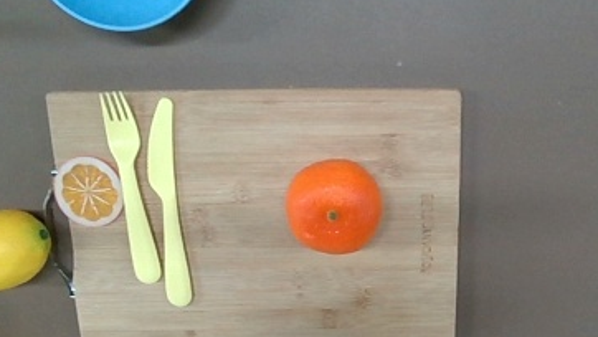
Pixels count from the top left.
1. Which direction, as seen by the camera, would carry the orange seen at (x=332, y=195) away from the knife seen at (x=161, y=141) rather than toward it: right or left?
right
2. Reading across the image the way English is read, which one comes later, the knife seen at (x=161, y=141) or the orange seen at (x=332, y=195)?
the orange
